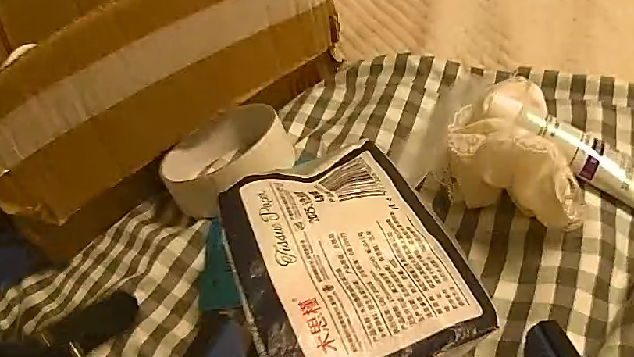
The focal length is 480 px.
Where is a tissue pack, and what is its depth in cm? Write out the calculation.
Pixel: (363, 267)
Endpoints: (242, 301), (449, 237)
Size in pixels = sqrt((449 - 242)**2 + (301 - 237)**2) = 217 px
Actual size ~ 8.4 cm
Distance = focal length * actual size / size in pixels = 480 * 8.4 / 217 = 18.6 cm
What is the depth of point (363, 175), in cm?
21.4
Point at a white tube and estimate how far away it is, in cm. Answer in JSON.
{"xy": [605, 158], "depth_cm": 23.0}
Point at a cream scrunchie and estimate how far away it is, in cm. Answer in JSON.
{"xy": [511, 158], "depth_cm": 21.6}
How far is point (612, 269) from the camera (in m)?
0.207
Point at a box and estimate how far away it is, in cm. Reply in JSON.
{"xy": [137, 41], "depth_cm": 24.0}
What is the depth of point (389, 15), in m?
0.385
